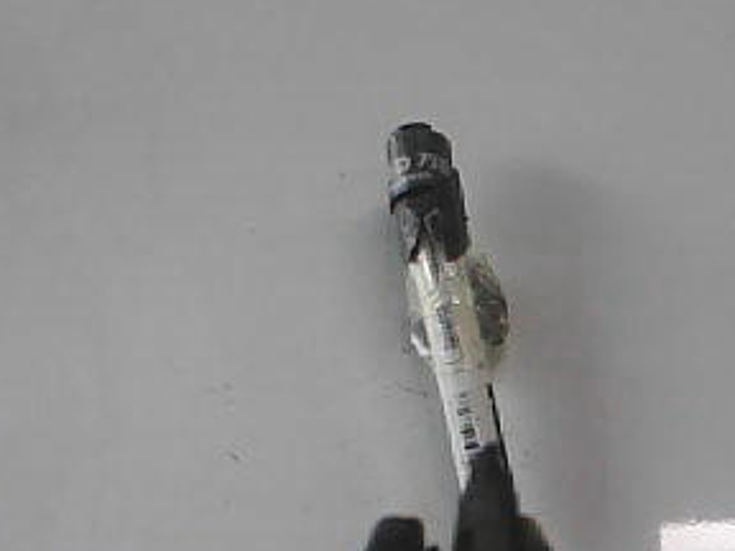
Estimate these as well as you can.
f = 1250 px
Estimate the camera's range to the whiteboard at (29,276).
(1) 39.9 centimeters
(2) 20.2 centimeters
1
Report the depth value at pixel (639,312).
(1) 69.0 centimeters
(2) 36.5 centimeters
2
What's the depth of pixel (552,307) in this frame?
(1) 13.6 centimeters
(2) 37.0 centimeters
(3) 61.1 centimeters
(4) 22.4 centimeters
2
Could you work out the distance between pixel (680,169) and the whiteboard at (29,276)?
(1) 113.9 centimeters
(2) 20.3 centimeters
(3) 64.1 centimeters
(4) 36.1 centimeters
2
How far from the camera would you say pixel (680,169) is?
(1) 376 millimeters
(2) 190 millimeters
1
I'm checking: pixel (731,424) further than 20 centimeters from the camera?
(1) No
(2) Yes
2
